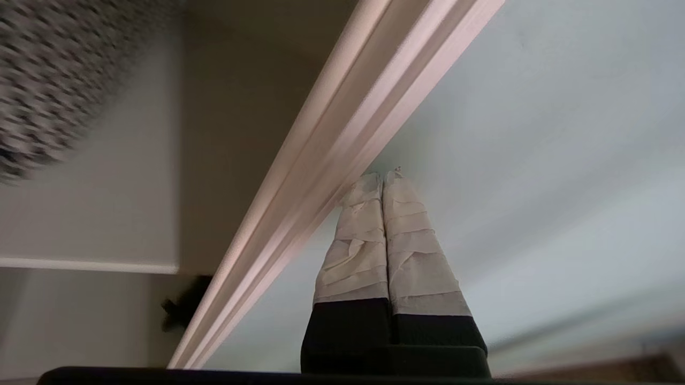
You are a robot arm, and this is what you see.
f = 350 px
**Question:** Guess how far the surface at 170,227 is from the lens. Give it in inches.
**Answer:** Its depth is about 15.2 in.

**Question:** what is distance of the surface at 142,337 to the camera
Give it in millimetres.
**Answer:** Looks like 692 mm.

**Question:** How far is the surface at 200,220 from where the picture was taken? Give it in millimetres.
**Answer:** About 408 mm from the camera.

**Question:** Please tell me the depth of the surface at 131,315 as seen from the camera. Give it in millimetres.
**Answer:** Looks like 706 mm.

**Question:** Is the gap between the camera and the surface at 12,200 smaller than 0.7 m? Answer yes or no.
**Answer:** yes

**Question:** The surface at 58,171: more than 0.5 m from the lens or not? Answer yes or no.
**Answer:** no

